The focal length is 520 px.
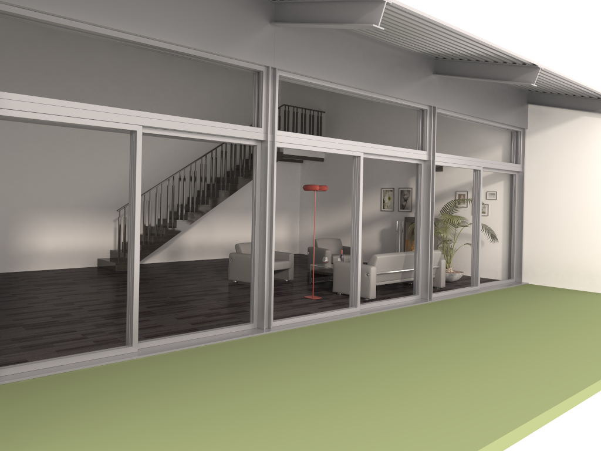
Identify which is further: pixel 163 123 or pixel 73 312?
pixel 73 312

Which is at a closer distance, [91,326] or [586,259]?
[91,326]

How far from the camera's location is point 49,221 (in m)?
10.8

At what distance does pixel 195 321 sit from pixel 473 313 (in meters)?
3.84

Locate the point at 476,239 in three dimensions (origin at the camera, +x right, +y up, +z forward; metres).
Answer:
(3.17, -0.62, 9.35)

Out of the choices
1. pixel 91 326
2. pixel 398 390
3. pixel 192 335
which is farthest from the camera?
pixel 91 326

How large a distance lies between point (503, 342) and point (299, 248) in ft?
32.6

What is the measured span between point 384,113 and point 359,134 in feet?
3.10

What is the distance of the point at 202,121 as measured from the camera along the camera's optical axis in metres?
5.49

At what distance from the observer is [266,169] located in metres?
6.03

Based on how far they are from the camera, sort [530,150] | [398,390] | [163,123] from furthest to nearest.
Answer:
[530,150]
[163,123]
[398,390]

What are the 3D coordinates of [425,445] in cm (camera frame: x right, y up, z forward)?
(78, -150, 326)

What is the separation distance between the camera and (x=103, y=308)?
23.3 feet

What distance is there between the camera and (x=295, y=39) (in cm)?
626

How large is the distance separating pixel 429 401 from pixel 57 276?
8213 mm

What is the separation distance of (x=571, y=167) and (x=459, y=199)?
2113 mm

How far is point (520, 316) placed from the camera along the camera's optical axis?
23.6 feet

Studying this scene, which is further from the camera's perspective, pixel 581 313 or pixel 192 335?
pixel 581 313

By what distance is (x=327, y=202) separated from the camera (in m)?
14.6

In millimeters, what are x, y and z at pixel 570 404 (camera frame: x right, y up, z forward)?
(2149, -1585, 4144)

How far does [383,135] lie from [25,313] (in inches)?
358

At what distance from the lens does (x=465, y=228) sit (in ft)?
37.3

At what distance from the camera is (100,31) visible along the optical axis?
15.6 ft
